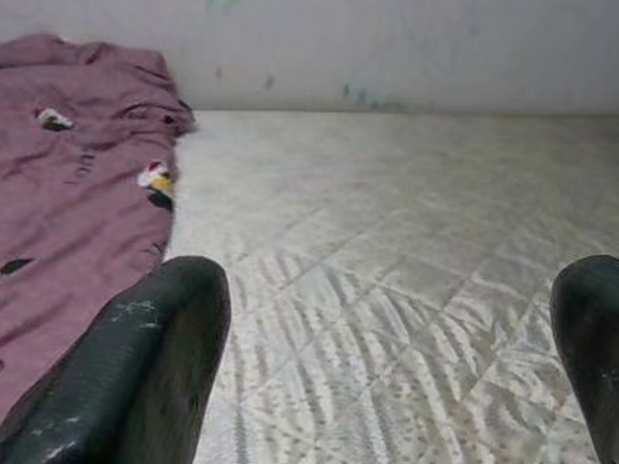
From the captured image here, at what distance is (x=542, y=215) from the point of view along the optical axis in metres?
1.009

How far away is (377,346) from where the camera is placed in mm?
686

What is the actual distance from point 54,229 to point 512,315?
63.3cm

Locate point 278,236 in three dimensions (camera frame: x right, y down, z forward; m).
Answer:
(-0.047, 0.008, 0.892)

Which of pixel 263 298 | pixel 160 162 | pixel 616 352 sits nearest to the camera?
pixel 616 352

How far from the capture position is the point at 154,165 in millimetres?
1010

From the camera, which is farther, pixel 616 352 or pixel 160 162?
pixel 160 162

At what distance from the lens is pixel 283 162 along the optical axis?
113.7cm

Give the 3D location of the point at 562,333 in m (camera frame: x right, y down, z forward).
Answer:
(0.044, 0.018, 0.098)

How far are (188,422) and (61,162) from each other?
99.6 centimetres

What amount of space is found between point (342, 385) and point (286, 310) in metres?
0.141

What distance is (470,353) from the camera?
2.239ft

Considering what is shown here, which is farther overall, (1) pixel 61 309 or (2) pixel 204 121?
(2) pixel 204 121

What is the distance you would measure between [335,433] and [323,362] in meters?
0.102

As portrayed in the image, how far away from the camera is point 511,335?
715mm

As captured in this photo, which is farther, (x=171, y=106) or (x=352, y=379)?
(x=171, y=106)

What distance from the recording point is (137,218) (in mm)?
869

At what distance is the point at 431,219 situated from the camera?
966 mm

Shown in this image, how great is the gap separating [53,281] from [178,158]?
442mm

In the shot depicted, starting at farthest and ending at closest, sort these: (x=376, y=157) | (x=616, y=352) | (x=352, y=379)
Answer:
(x=376, y=157), (x=352, y=379), (x=616, y=352)

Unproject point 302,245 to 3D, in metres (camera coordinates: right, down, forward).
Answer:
(-0.010, 0.021, 0.875)

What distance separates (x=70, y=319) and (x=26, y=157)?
1.422ft

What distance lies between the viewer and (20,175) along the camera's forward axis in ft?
3.134
